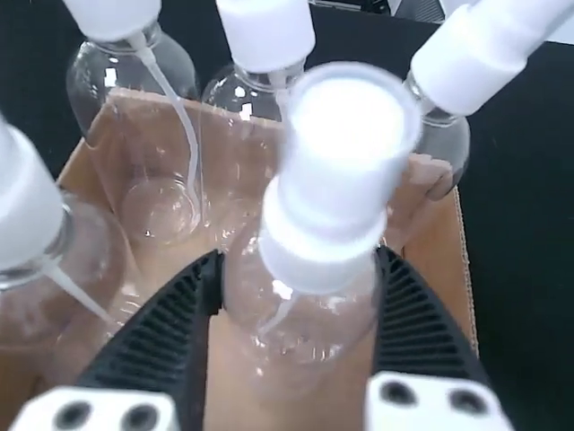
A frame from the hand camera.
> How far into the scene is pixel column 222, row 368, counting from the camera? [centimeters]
roughly 16.9 cm
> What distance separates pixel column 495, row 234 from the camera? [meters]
roughly 0.218 m
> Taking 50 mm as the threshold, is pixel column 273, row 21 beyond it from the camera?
yep
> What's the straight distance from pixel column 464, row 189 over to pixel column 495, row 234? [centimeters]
roughly 3.0 cm
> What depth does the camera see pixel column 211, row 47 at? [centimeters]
roughly 26.1 cm
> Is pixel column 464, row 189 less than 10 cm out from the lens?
nope
